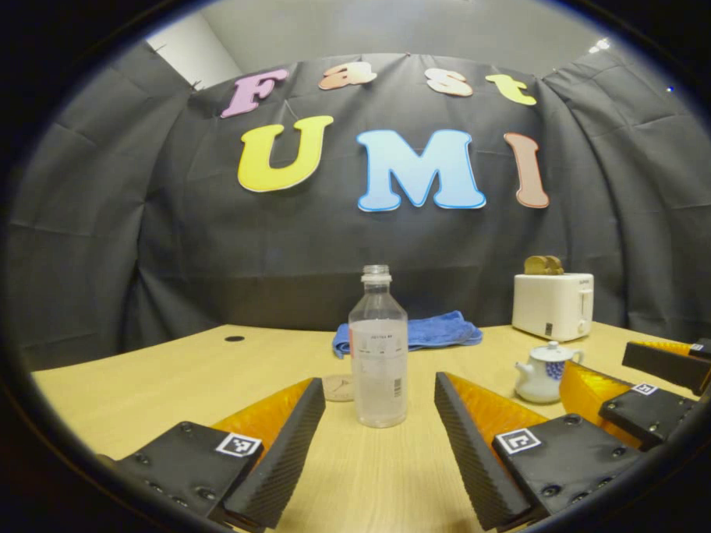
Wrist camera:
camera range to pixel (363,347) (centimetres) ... 23.4
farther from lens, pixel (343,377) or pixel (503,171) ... pixel (503,171)
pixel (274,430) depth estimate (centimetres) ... 7.9
